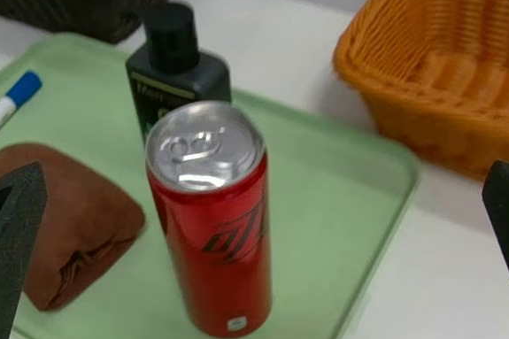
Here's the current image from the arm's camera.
<question>How wide is the red can at 206,155 from the gripper's point of view? (Unit: mm) Number only.</question>
<answer>51</answer>
